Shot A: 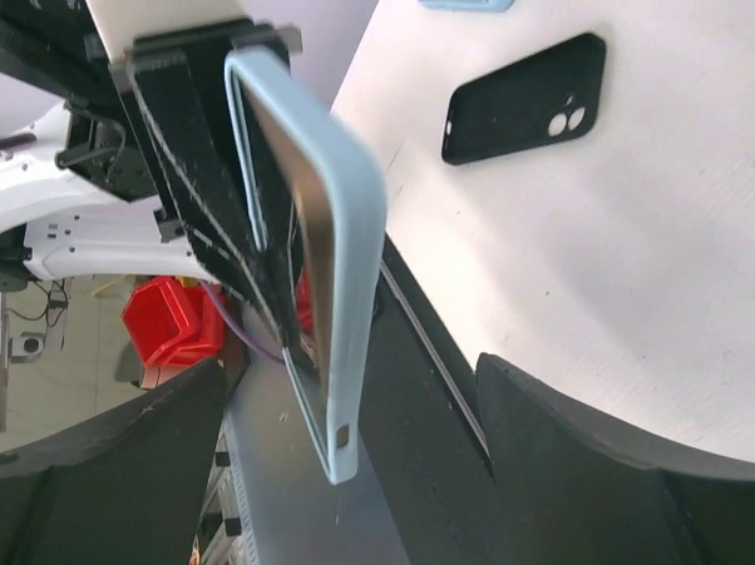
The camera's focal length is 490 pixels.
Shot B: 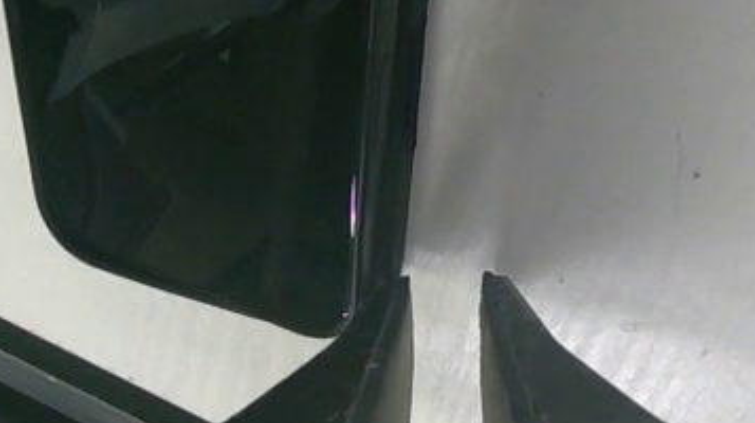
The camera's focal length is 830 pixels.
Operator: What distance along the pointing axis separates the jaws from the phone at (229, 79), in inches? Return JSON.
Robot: {"answer_in": 0.9}
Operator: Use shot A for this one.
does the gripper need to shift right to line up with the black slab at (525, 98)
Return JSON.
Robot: {"answer": true}
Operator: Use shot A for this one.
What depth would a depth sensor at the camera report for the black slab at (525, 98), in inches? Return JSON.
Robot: {"answer_in": 15.5}
